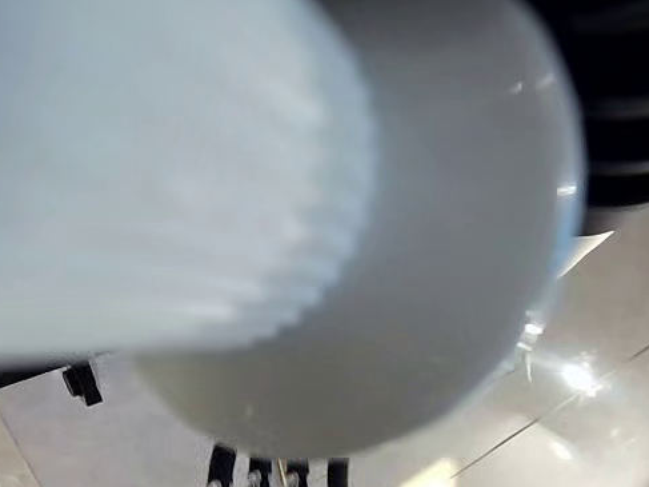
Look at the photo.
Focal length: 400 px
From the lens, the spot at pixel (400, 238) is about 6.3 cm away.
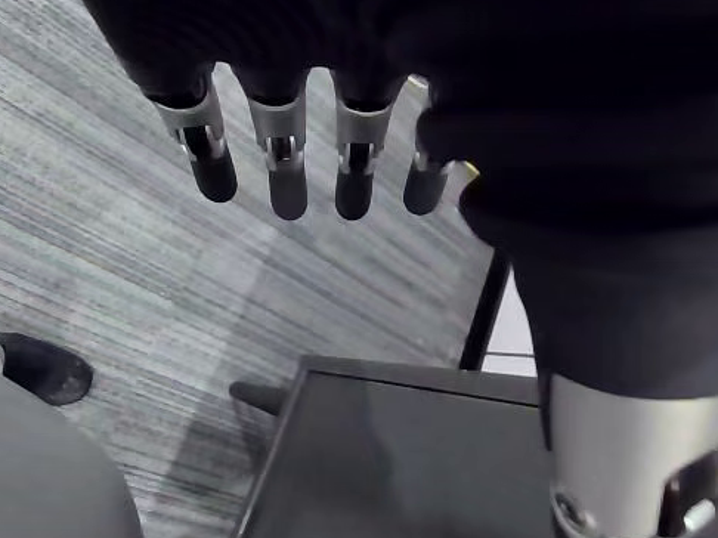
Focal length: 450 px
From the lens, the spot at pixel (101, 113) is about 55.2 cm away.
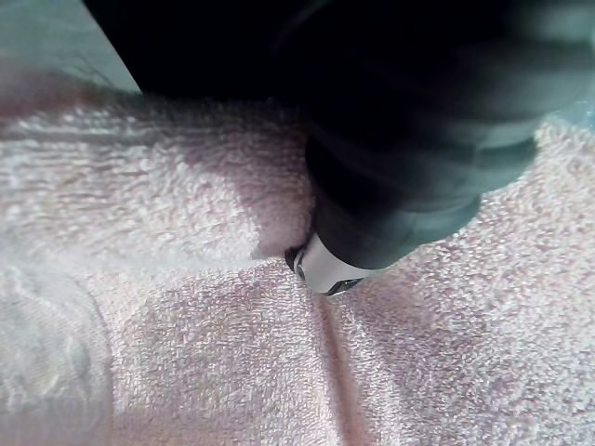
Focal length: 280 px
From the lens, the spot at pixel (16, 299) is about 12.6 cm away.
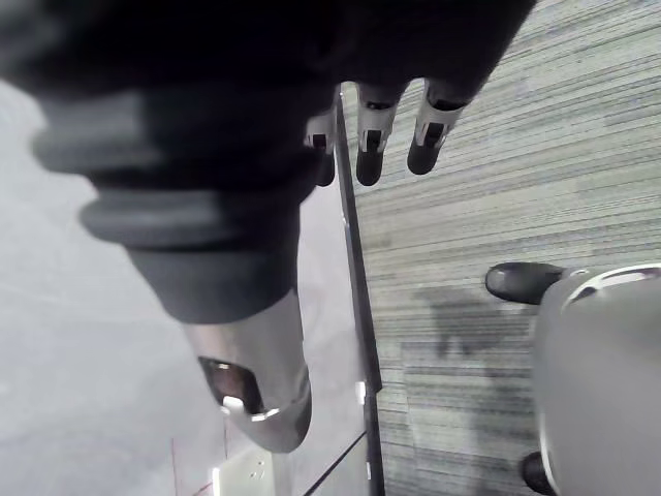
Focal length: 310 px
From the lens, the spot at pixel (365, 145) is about 16.3 cm away.
